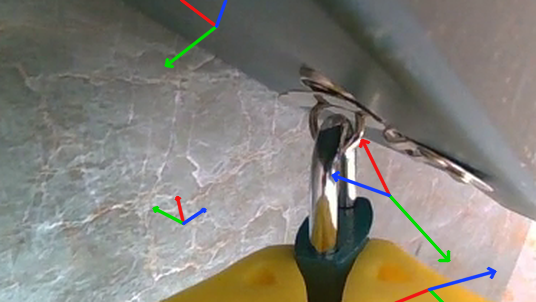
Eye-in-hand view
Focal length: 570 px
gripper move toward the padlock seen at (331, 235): Right: 1 mm, up: 14 mm and back: 5 mm
